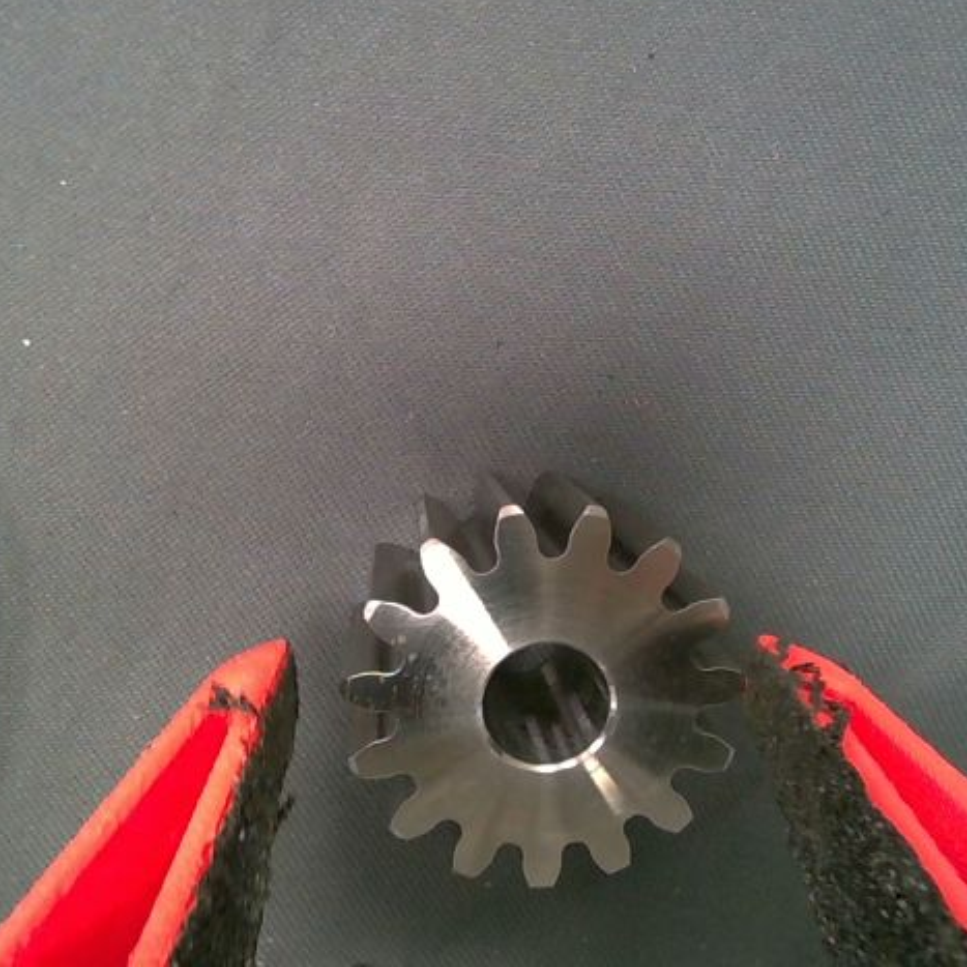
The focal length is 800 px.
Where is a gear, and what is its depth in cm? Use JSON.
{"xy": [549, 754], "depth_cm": 9.1}
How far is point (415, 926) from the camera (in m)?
0.124
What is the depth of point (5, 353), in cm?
11.6
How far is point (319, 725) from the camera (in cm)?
11.8
